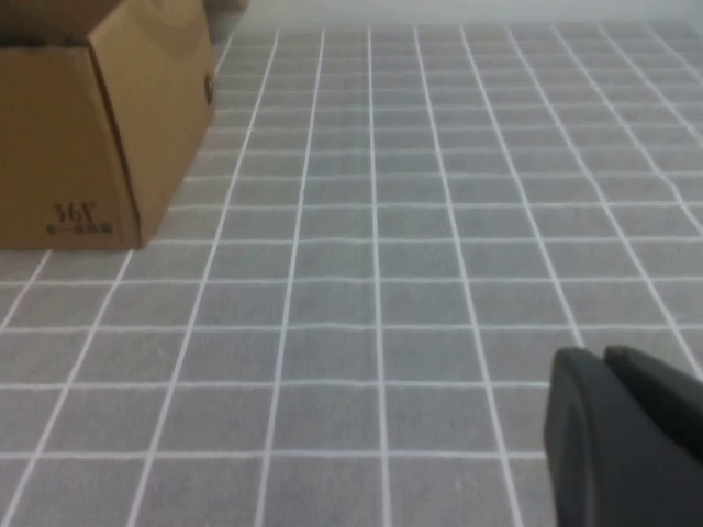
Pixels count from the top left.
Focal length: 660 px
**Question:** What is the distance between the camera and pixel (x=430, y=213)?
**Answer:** 0.423 m from the camera.

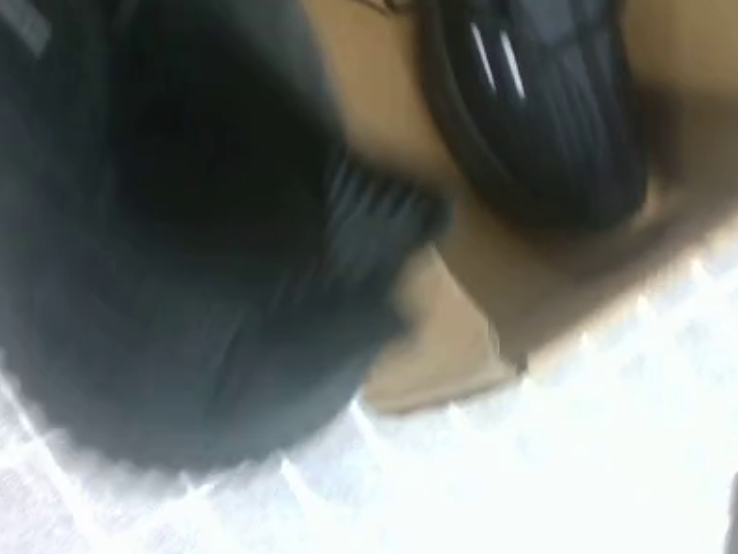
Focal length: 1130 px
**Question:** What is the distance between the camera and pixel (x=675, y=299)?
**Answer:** 0.553 m from the camera.

